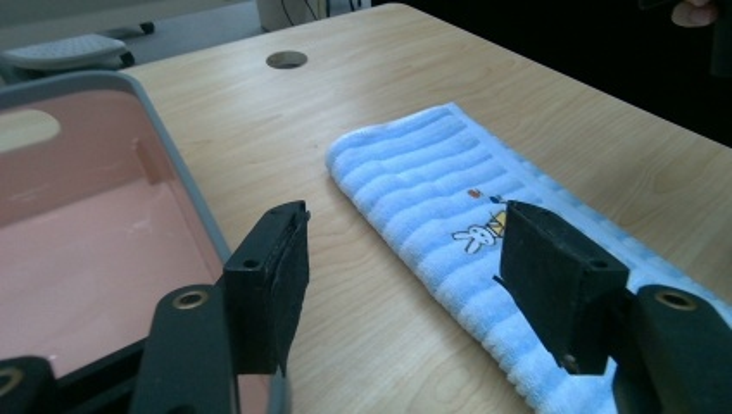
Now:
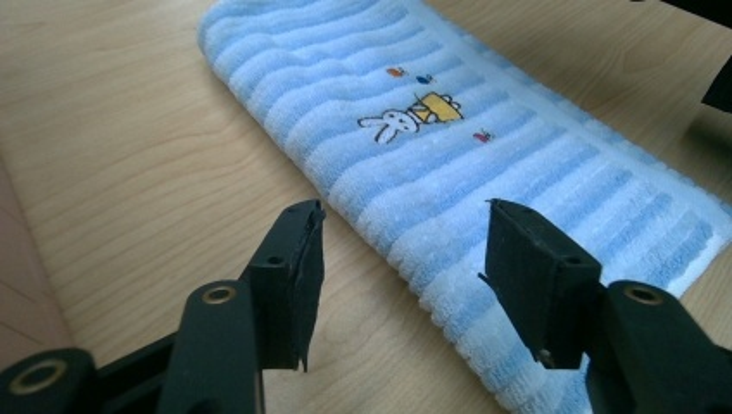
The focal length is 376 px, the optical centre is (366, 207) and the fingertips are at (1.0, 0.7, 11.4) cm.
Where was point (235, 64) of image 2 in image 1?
[358, 185]
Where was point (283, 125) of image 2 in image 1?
[400, 236]
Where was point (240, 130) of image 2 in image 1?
[359, 232]
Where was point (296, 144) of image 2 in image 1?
[409, 251]
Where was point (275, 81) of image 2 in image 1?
[390, 201]
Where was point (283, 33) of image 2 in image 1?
[389, 159]
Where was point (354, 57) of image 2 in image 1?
[442, 180]
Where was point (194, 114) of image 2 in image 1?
[324, 218]
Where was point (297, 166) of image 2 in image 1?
[408, 266]
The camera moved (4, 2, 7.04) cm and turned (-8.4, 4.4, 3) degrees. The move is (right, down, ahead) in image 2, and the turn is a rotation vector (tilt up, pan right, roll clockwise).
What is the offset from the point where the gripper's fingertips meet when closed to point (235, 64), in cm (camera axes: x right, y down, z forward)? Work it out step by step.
Match in image 1: (358, 185)
Lens distortion: small
Corrected for the turn = (358, 185) rotated by (8.4, -4.4, -3) degrees = (326, 130)
Parallax in x = 326 - 235 = 91 px
Pixels from centre = 326 - 366 = -40 px
Depth = (focal length * move right - pixels from centre * move ahead) / parallax = (376 * 4 - (-40) * 7.04) / 91 = (1504 - (-281.6)) / 91 = 1785.6 / 91 = 19.6 cm
Right of the camera = (x - centre x) * depth / focal length = (235 - 366) * 19.6 / 376 = -6.8 cm
Down from the camera = (y - centre y) * depth / focal length = (64 - 207) * 19.6 / 376 = -7.5 cm
From the fingertips = (right, down, depth) - fingertips = (-6.8, -7.5, 19.6) - (1.0, 0.7, 11.4) = (-7.8, -8.2, 8.2) cm
Between the fingers? no
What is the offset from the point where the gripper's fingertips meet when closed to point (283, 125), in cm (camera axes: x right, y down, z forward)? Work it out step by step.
Match in image 1: (400, 236)
Lens distortion: small
Corrected for the turn = (400, 236) rotated by (8.4, -4.4, -3) degrees = (371, 180)
Parallax in x = 371 - 283 = 88 px
Pixels from centre = 371 - 366 = 5 px
Depth = (focal length * move right - pixels from centre * move ahead) / parallax = (376 * 4 - 5 * 7.04) / 88 = (1504 - 35.2) / 88 = 1468.8 / 88 = 16.7 cm
Right of the camera = (x - centre x) * depth / focal length = (283 - 366) * 16.7 / 376 = -3.7 cm
Down from the camera = (y - centre y) * depth / focal length = (125 - 207) * 16.7 / 376 = -3.6 cm
From the fingertips = (right, down, depth) - fingertips = (-3.7, -3.6, 16.7) - (1.0, 0.7, 11.4) = (-4.7, -4.3, 5.3) cm
Between the fingers? no
